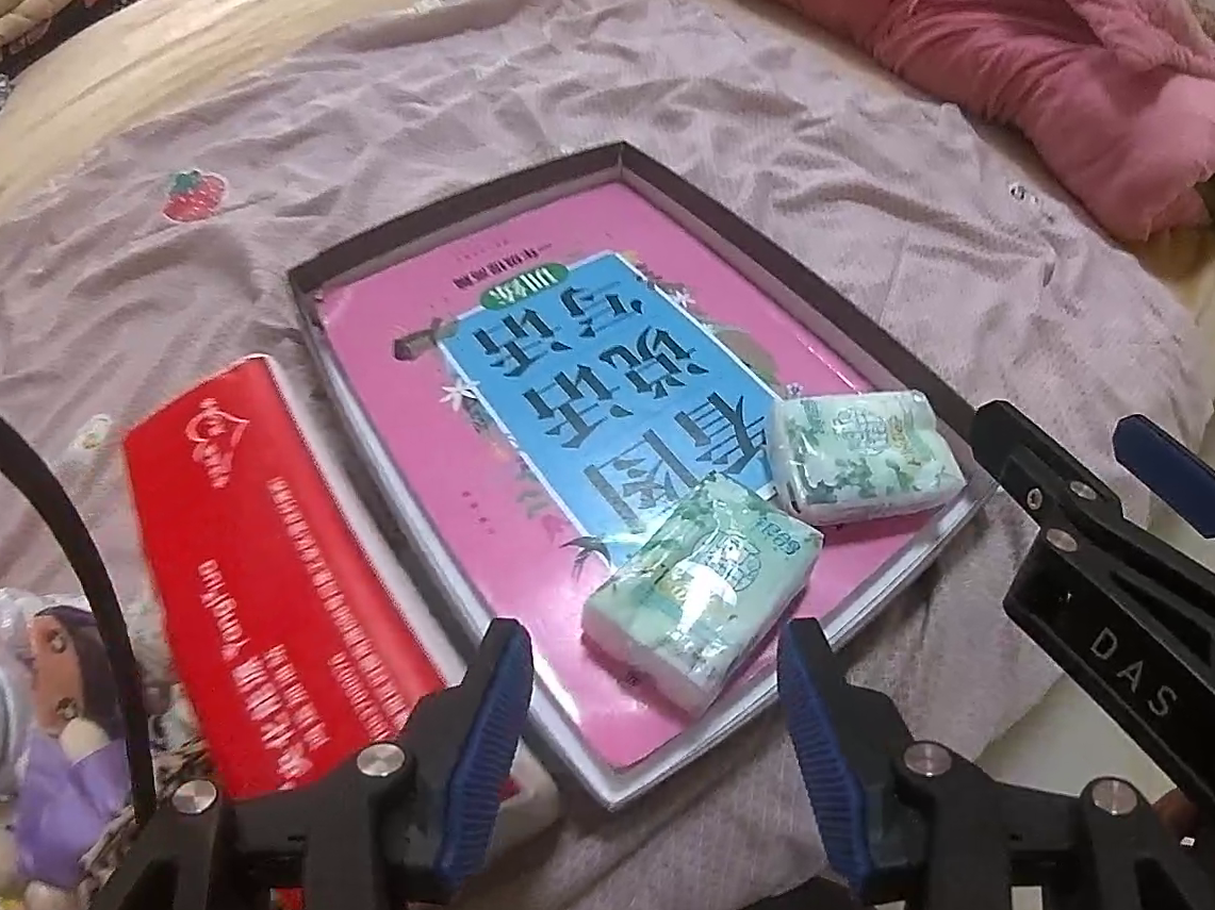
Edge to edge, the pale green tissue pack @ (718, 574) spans 0.053 m.
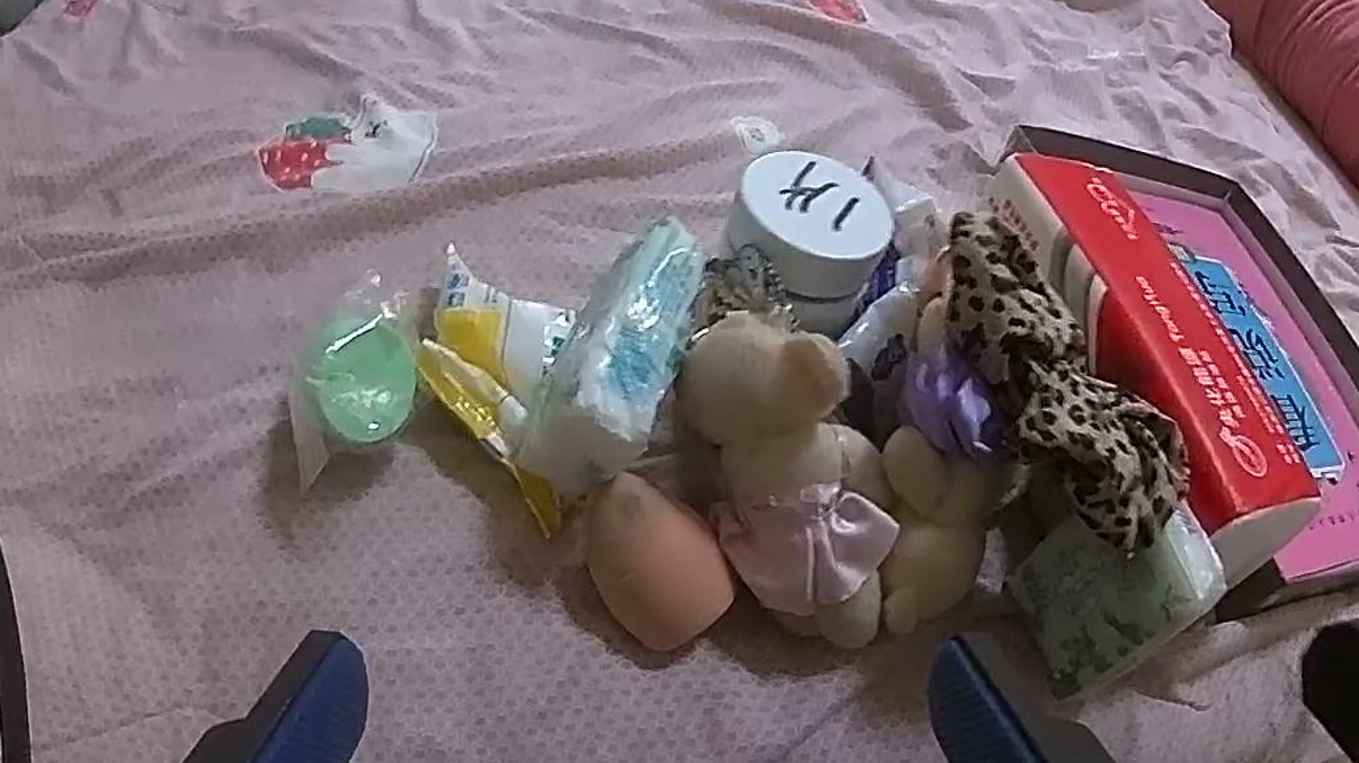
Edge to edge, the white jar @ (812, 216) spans 0.046 m.
